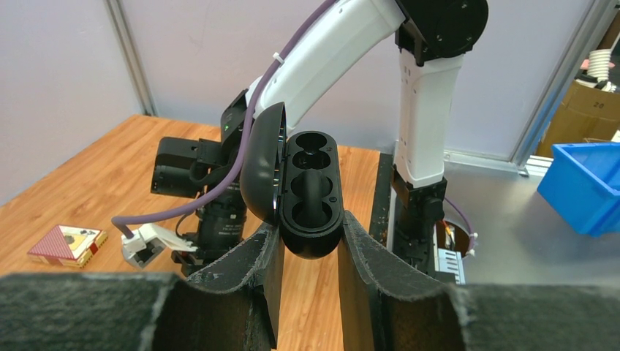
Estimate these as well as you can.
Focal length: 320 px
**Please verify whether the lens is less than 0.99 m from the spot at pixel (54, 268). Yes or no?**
yes

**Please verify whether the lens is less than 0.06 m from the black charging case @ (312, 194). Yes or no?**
no

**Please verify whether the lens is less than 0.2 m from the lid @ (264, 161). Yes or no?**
yes

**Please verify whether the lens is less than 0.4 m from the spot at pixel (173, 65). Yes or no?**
no

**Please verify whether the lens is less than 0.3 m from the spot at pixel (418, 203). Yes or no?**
no

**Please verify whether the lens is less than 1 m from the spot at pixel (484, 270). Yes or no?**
yes

